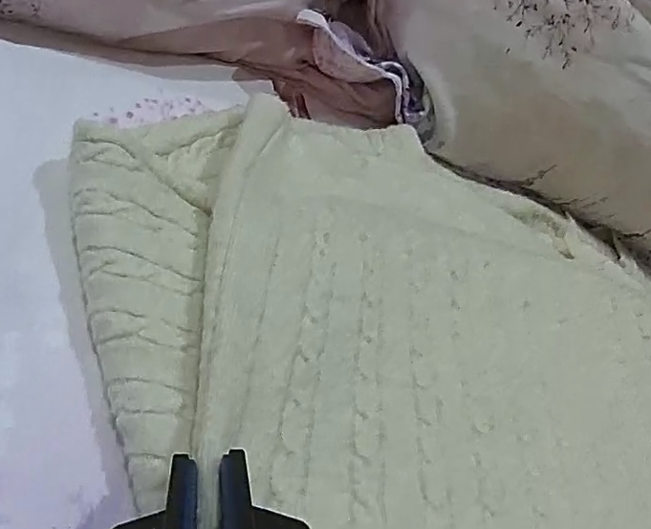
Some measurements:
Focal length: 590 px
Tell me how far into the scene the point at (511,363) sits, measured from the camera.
It's about 0.202 metres away.
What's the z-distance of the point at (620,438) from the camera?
I'd say 0.212 metres.
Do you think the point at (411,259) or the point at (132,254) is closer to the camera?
The point at (132,254) sits closer.
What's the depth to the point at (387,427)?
Looks like 0.156 metres.
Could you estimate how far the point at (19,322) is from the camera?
Approximately 0.140 metres.
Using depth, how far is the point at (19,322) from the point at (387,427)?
My estimate is 0.103 metres.
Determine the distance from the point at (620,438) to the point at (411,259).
About 0.114 metres apart.
